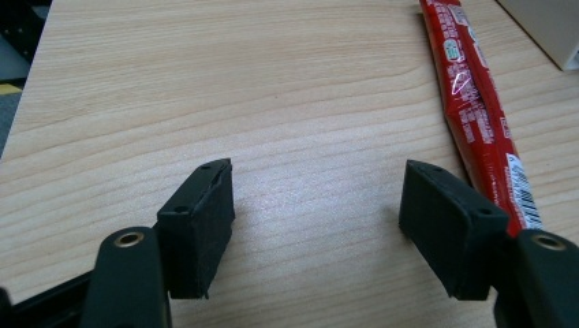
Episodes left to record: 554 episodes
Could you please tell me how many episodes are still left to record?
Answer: 554 episodes
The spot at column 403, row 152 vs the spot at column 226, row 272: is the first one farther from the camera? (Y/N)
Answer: Y.
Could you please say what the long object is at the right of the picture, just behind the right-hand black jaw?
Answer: A red packet with a barcode
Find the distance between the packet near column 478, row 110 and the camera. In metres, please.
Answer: 0.120 m.
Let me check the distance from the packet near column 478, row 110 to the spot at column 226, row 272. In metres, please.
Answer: 0.117 m.
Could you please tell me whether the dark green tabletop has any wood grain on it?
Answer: The tabletop is actually a pale beige, and it does have a wood-grain pattern.
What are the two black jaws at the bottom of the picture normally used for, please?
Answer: They are normally used for gripping and holding objects.
